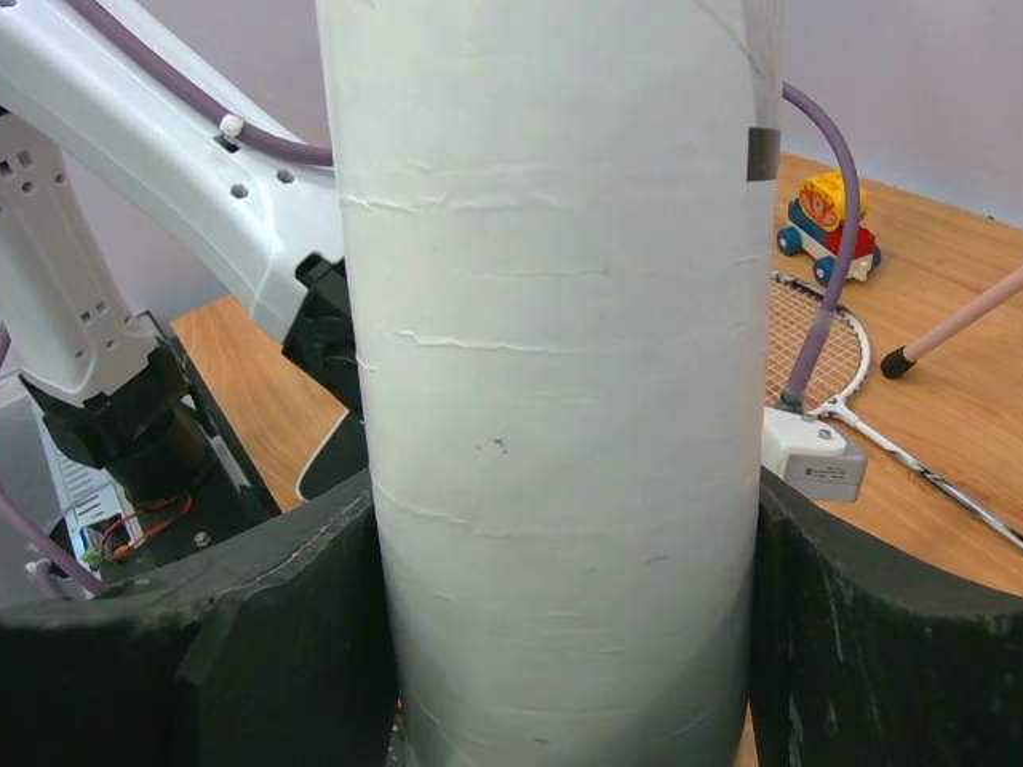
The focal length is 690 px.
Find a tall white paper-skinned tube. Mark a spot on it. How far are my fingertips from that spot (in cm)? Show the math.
Where the fingertips would meet: at (578, 463), depth: about 14.9 cm
Tall white paper-skinned tube: at (549, 120), depth: about 6.7 cm
Forward = object depth - fingertip depth = 6.7 - 14.9 = -8.2 cm
Right of the fingertips: about 0.0 cm
Down from the fingertips: about -4.3 cm
Straight-line distance = sqrt(forward^2 + right^2 + down^2) = sqrt((-8.2)^2 + 0.0^2 + (-4.3)^2) = 9.3 cm
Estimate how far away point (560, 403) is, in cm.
7.5
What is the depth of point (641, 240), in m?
0.07
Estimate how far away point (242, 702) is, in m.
0.07
